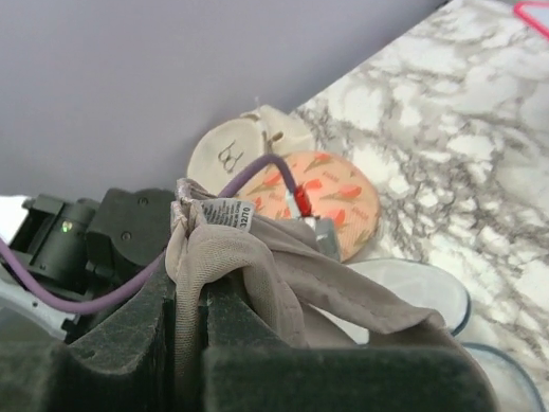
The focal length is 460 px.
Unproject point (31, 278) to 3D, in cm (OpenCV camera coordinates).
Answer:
(-17.8, 5.3, 31.5)

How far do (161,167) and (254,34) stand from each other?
26.4 centimetres

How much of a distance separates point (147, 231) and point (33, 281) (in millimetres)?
111

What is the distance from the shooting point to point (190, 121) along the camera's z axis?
74.9 centimetres

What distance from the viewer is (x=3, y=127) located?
0.597 meters

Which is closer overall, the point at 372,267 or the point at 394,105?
the point at 372,267

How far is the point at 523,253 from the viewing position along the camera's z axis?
517 mm

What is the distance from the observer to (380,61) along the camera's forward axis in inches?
31.09

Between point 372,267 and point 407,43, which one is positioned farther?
point 407,43

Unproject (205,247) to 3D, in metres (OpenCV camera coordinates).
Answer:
(-0.018, 0.011, 0.117)

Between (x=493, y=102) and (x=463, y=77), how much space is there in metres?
0.068

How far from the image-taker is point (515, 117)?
63.3cm

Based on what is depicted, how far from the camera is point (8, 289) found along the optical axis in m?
0.418

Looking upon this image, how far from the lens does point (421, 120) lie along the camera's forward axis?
680 mm

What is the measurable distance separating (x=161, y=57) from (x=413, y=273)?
454 millimetres

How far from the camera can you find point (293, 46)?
2.525 feet

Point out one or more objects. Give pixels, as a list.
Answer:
- fabric (311, 278)

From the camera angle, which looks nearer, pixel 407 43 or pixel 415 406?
pixel 415 406
